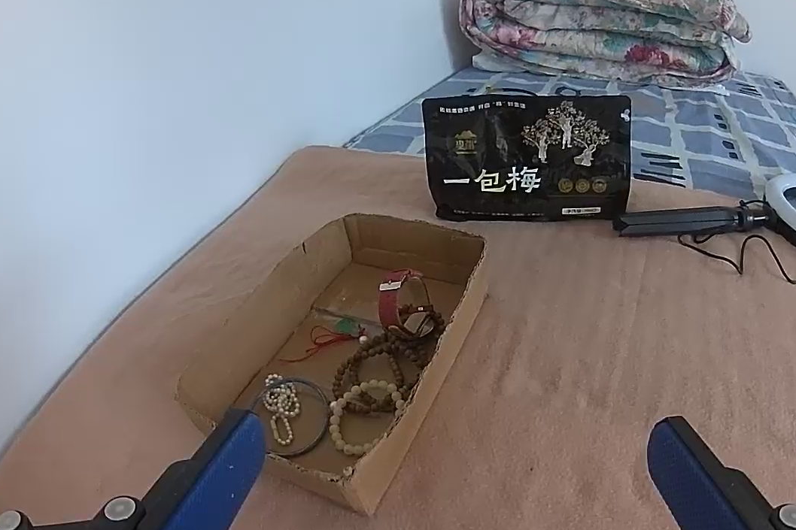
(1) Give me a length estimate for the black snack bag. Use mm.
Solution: 235mm.
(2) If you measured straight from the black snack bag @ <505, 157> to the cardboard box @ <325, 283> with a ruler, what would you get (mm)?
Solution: 244mm.
